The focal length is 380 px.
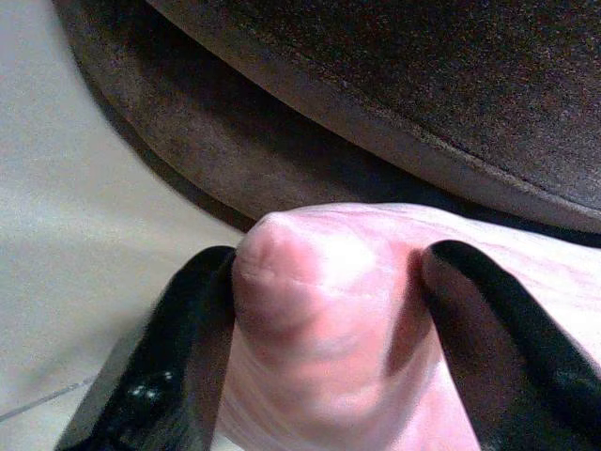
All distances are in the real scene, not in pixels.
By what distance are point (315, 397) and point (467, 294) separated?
0.042 meters

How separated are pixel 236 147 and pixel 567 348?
0.217m

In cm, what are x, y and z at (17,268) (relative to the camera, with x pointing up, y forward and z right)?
(-3.0, 26.1, -19.7)

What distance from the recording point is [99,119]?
1.065 feet

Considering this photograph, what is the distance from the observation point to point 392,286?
91mm

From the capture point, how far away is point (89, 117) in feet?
1.059

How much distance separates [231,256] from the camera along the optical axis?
82 millimetres

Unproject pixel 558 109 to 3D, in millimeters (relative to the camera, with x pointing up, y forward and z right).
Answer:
(46, 152, 101)

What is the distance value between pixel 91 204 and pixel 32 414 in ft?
0.479

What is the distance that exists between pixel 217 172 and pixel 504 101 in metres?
0.181

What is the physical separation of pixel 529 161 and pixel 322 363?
14.1 cm

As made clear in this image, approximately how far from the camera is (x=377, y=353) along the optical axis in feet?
0.294

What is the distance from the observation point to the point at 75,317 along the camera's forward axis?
26.1 cm

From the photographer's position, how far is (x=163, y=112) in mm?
247

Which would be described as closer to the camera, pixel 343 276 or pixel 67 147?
pixel 343 276

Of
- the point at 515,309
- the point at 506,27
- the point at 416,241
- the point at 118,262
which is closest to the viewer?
the point at 515,309

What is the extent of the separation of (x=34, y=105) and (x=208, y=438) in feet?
1.119

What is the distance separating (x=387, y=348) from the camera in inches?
3.57

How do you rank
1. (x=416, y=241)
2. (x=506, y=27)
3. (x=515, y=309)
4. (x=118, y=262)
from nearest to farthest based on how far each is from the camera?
1. (x=515, y=309)
2. (x=416, y=241)
3. (x=506, y=27)
4. (x=118, y=262)

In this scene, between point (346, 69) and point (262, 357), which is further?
point (346, 69)

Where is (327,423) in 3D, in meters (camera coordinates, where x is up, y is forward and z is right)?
(-0.048, 0.091, 0.005)

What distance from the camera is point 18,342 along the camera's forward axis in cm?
24.4

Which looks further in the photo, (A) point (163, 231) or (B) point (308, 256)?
(A) point (163, 231)
